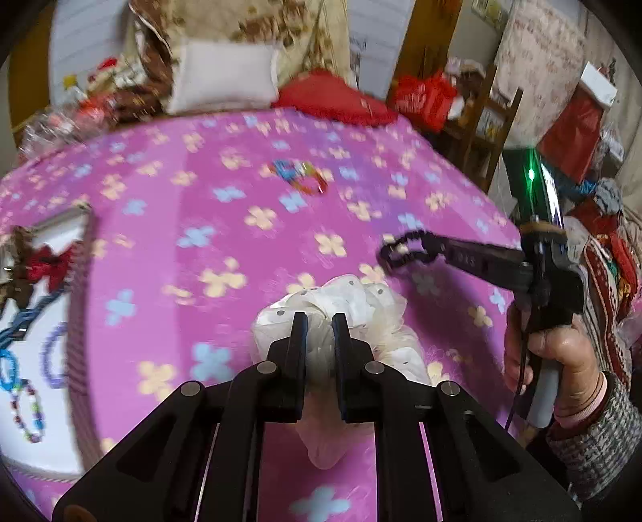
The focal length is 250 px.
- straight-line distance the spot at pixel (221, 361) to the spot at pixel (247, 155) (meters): 0.36
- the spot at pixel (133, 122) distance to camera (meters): 0.57
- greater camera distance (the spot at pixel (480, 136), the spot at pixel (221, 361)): spot at pixel (480, 136)
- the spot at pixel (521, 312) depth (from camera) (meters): 0.14
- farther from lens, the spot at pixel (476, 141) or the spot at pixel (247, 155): spot at pixel (476, 141)
